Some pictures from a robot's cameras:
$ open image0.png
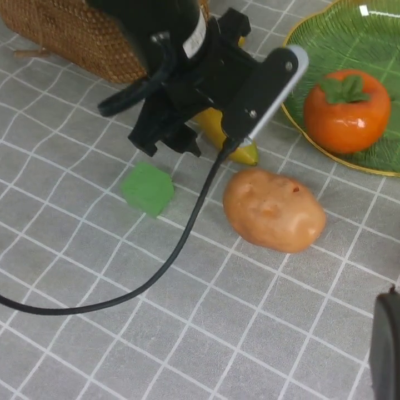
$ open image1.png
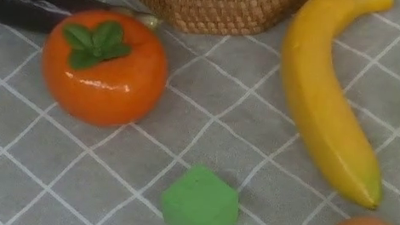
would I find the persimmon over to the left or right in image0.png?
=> right
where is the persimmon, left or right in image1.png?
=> left
